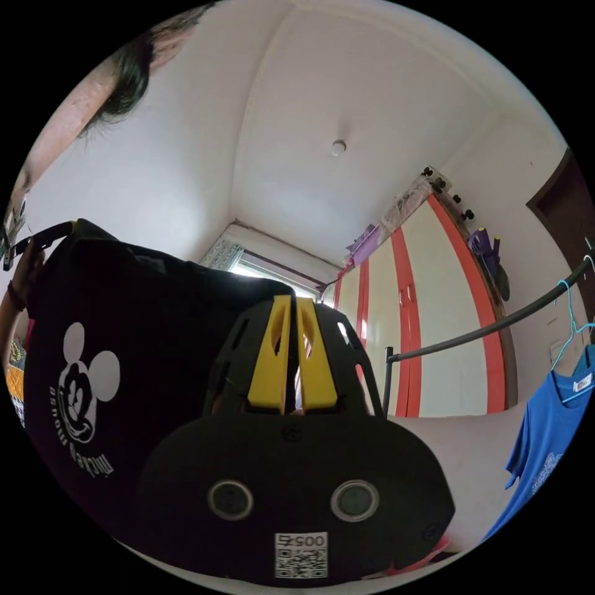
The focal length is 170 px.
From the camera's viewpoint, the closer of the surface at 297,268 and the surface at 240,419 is the surface at 240,419.
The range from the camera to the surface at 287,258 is 3.4 meters.
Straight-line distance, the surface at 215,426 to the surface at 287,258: 3.4 meters.
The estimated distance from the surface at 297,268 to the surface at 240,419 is 3.4 meters.
